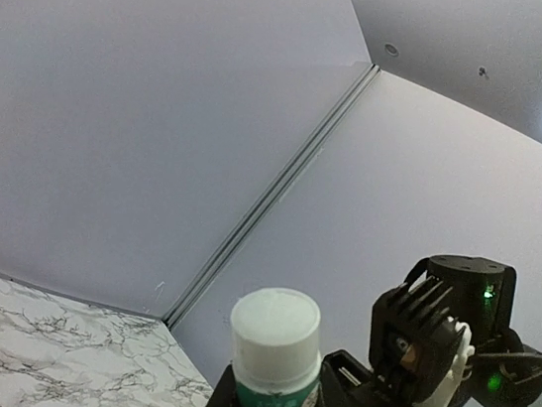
- point (265, 156) farther than point (187, 147) by (mm): 169
- point (288, 265) farther than point (181, 104) by (mm): 202
- point (295, 195) farther than point (84, 31) by (mm): 467
- point (540, 328) range from camera (mm): 484
